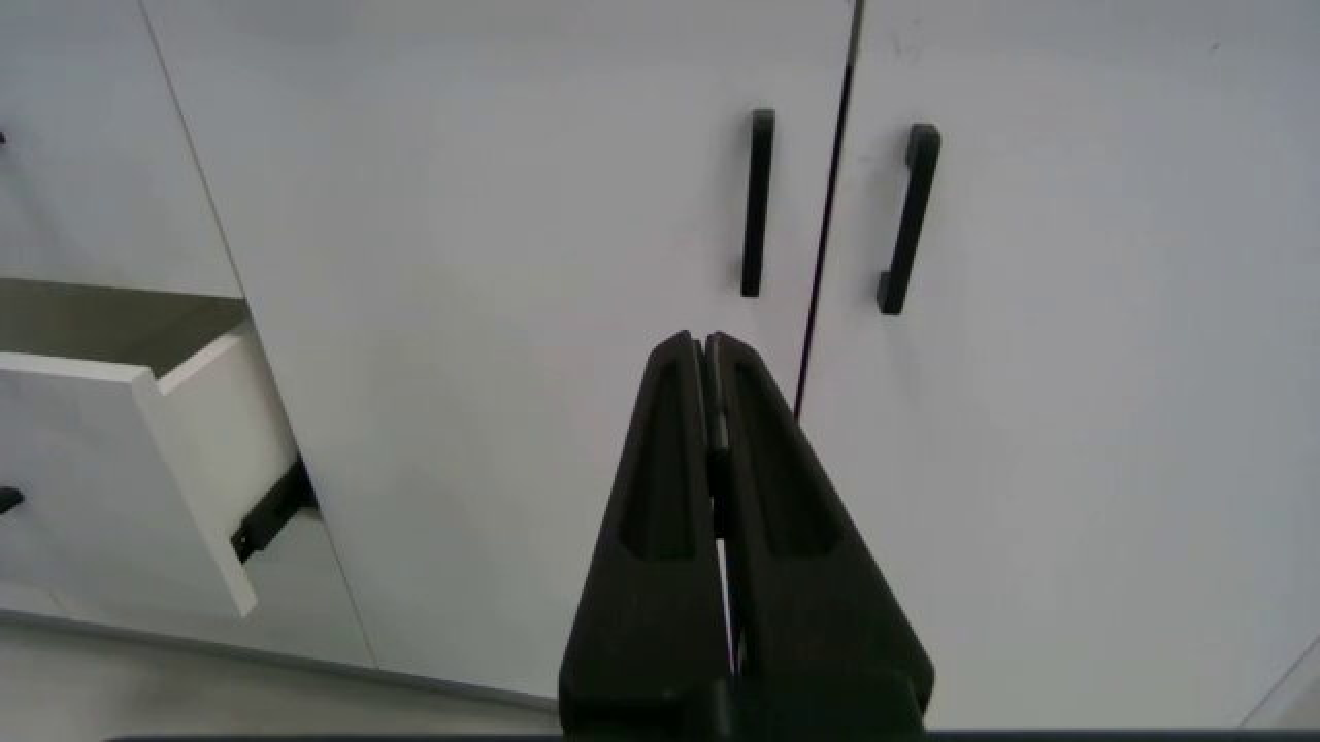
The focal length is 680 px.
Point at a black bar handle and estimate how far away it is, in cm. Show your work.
Position in the image: (922, 137)
Edge pixels: (889, 313), (928, 125)
Size in pixels = sqrt((928 - 889)^2 + (313 - 125)^2) = 192 px
Physical size ≈ 11.3 cm
Distance = focal length * physical size / size in pixels = 680 * 11.3 / 192 = 40.0 cm
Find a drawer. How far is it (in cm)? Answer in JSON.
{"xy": [149, 450], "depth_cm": 44.3}
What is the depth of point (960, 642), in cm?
61.4
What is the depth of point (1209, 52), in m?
0.339
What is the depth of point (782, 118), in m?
0.381
